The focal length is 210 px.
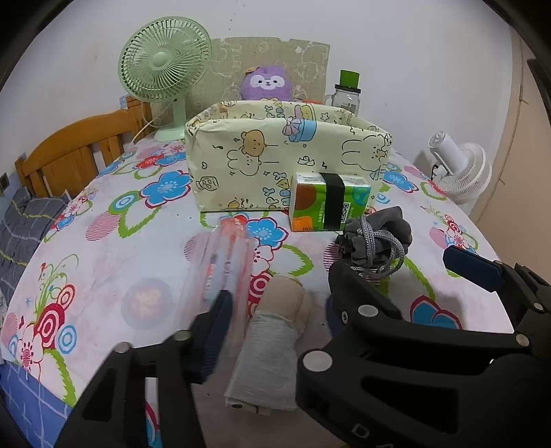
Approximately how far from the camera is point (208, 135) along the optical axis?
152 mm

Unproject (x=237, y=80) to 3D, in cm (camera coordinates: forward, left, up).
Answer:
(49.1, 12.1, 47.9)

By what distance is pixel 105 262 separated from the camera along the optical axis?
15.8 cm

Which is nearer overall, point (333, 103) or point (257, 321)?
point (257, 321)

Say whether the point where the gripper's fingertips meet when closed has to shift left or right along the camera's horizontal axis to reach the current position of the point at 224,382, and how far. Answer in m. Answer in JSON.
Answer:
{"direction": "left", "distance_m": 0.031}

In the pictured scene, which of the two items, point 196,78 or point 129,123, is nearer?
point 196,78

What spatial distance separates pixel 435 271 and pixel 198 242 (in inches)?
9.31

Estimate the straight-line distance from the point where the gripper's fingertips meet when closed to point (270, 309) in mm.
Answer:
9

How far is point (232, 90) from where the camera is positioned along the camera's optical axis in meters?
0.51

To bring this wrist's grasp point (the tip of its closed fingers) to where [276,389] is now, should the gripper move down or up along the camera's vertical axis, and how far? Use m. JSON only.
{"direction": "down", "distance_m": 0.042}

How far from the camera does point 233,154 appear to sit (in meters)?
0.17

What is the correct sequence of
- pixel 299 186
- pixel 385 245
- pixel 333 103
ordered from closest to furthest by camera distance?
pixel 385 245 → pixel 299 186 → pixel 333 103

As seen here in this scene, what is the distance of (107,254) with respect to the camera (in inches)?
6.51

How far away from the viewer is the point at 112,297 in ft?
0.44

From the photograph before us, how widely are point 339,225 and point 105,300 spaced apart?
0.23 meters

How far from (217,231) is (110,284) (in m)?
0.12

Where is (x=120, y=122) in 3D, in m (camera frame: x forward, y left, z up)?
(0.468, 0.515, 0.386)

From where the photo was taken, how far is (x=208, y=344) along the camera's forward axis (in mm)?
71

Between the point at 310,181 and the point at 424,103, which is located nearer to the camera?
the point at 310,181

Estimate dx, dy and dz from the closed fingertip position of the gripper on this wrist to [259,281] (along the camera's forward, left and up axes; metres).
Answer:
(0.030, 0.014, 0.004)

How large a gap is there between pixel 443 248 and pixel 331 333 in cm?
18.4

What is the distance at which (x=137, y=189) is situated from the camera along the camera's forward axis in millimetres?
258

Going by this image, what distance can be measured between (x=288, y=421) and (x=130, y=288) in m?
0.15

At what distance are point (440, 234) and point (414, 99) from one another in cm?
67.5

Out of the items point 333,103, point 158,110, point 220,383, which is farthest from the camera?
point 158,110

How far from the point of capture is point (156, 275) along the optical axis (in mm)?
155

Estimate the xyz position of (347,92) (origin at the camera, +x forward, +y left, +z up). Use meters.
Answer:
(0.427, -0.179, 0.383)
